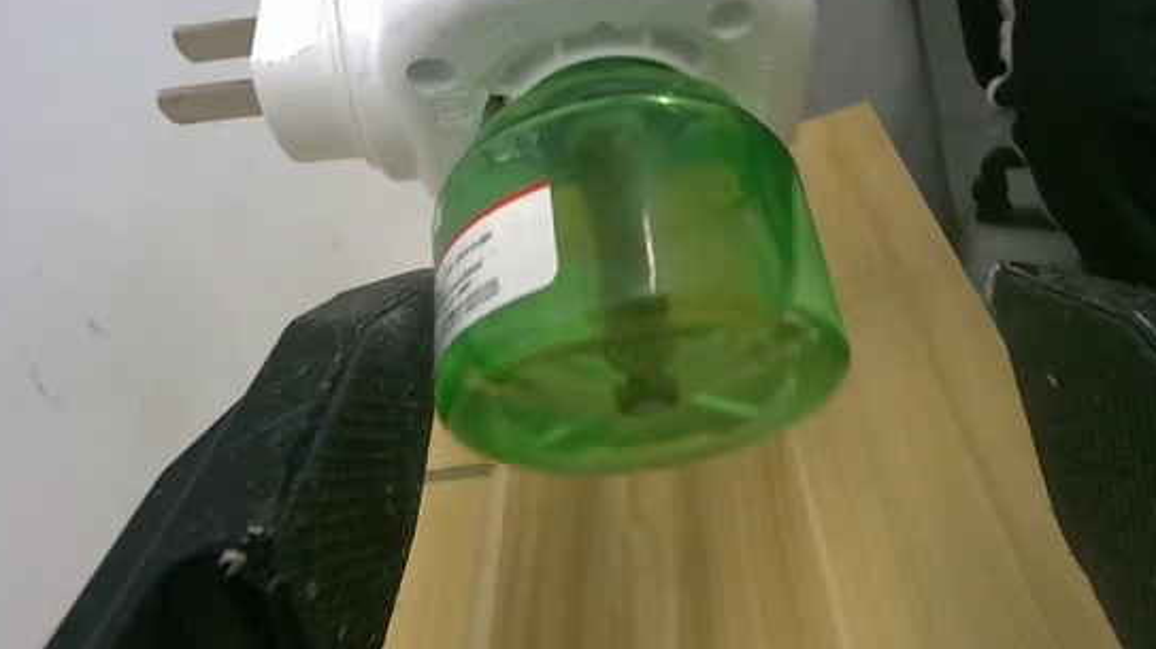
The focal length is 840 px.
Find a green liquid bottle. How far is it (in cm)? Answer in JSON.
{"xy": [639, 315], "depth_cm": 7.7}
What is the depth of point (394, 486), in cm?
7.9
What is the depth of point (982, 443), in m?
0.315
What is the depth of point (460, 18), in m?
0.089
